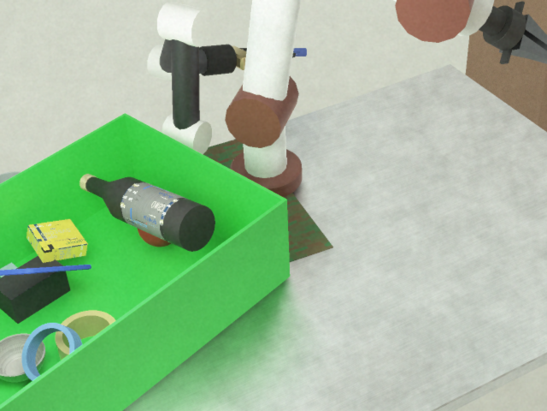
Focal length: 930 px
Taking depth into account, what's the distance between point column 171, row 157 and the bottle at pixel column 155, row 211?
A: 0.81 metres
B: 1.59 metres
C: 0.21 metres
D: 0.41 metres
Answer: C
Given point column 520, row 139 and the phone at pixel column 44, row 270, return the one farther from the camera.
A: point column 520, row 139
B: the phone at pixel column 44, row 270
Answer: A
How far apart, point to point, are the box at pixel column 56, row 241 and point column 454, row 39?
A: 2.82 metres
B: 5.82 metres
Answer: A
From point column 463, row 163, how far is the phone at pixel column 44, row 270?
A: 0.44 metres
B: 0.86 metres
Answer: B
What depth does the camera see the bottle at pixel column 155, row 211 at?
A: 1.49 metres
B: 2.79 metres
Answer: A
